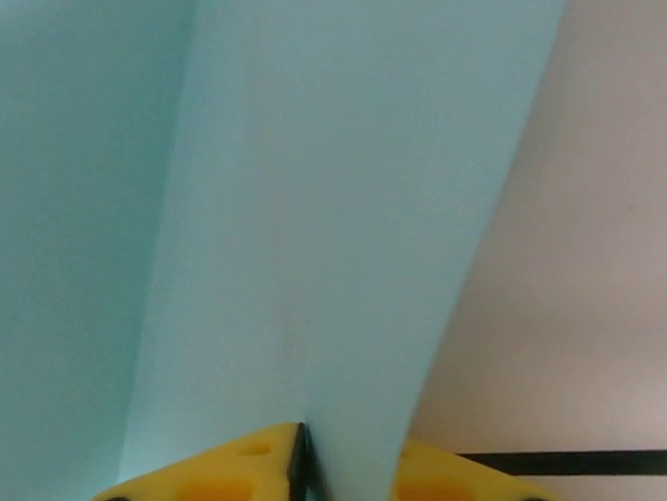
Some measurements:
Query: Could you tell me how far apart the paper plane at (334, 216) and the point at (73, 214) really are? (in m) Return JSON.
Result: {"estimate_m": 0.078}
Query: Estimate the camera's range to the paper plane at (334, 216). (in m) Return JSON.
Result: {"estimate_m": 0.100}
Query: Looking at this photo, is the point at (62, 488) or the point at (192, 106) farther from where the picture was taken? Return JSON.
Result: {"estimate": "point at (62, 488)"}
